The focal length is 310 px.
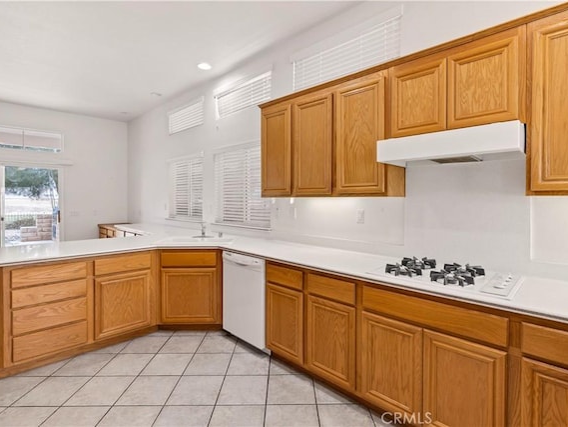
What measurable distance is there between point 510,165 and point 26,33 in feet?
14.8

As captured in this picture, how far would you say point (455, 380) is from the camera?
5.21 feet

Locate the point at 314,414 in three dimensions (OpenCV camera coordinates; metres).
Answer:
(0.20, 1.31, 2.04)

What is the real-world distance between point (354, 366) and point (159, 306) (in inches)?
87.2

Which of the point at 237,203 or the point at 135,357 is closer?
the point at 135,357

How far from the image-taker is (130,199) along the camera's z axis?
682cm

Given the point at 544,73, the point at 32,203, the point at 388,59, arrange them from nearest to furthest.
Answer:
the point at 544,73 < the point at 388,59 < the point at 32,203

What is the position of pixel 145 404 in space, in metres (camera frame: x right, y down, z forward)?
(-0.94, 1.30, 2.16)

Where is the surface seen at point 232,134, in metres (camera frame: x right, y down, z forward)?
(-0.68, -1.04, 4.14)

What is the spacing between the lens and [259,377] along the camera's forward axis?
2482 mm

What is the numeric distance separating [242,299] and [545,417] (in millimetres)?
2253

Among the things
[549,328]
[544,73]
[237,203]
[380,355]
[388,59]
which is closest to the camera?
[549,328]

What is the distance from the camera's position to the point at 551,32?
152 cm

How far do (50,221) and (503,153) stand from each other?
7106 millimetres

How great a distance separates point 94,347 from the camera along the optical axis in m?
2.97

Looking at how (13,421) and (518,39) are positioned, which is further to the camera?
(13,421)

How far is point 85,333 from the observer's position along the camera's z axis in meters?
2.85

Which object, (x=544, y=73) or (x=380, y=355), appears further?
(x=380, y=355)

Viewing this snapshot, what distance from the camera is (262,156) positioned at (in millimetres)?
3187

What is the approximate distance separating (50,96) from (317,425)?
20.0 ft

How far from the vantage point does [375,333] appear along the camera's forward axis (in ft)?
6.33

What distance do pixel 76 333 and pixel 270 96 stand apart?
3.03 m

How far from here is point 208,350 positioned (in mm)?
2943
